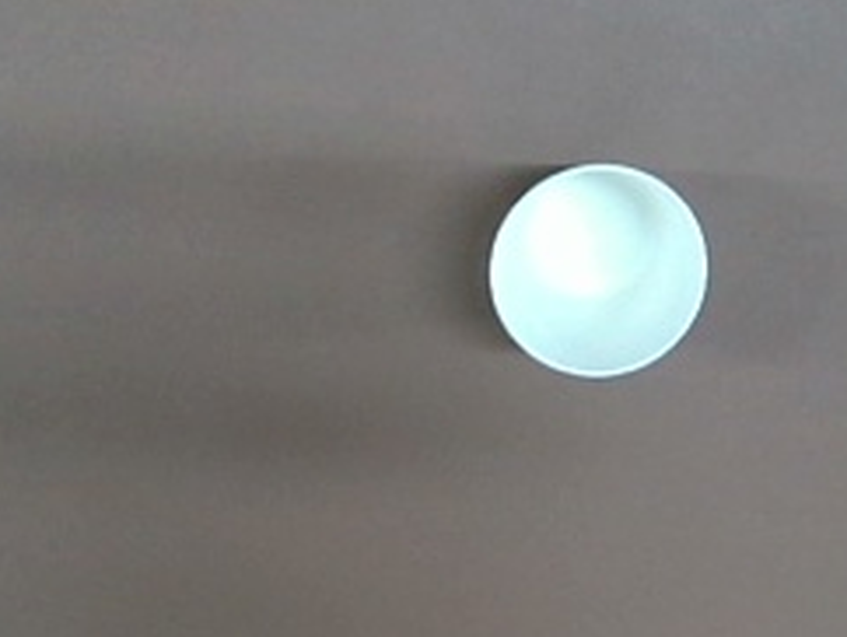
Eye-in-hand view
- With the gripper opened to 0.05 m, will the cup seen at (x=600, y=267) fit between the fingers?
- no
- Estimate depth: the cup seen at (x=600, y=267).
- 55 cm
